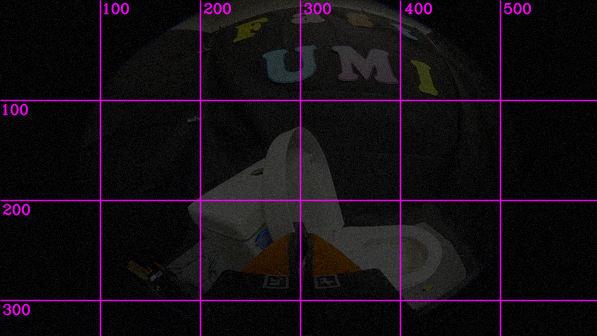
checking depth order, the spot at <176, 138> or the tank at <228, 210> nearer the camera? The tank at <228, 210>
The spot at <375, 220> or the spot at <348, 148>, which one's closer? The spot at <348, 148>
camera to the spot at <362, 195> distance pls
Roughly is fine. Around 89 centimetres
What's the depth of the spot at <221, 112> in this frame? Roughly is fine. Around 80 centimetres
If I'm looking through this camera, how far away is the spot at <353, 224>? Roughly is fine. Around 99 centimetres
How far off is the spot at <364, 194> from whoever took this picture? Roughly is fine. Around 88 centimetres
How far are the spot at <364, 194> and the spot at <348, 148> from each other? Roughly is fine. Around 35 centimetres
